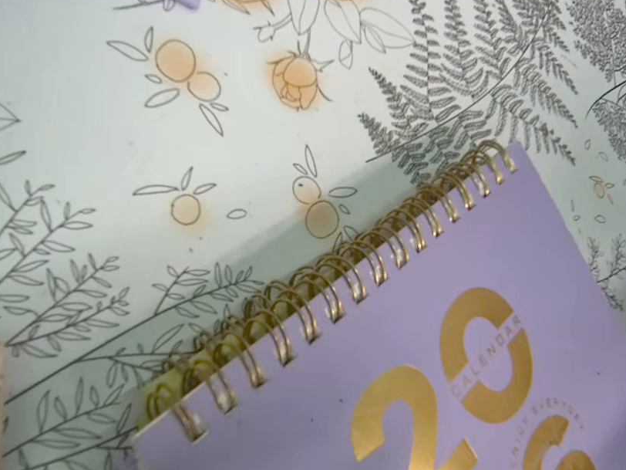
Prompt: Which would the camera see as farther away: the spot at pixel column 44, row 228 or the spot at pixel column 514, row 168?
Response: the spot at pixel column 514, row 168

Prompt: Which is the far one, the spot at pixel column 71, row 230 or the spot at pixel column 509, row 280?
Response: the spot at pixel column 509, row 280

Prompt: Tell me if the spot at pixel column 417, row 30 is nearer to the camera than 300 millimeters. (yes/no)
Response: yes

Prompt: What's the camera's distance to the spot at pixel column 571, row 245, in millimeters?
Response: 178 millimeters

